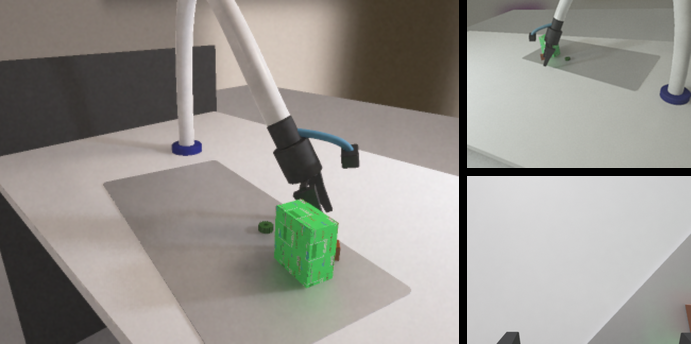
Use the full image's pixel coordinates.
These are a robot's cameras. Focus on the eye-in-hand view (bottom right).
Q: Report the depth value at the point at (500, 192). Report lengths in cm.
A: 14.8 cm.
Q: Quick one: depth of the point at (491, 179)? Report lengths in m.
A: 0.150 m.
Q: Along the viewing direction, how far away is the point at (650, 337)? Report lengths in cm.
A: 12.9 cm.
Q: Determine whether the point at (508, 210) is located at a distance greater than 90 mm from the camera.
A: Yes.
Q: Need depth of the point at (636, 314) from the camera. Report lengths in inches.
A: 5.2 in.
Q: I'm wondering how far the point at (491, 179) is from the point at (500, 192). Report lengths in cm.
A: 1.4 cm.
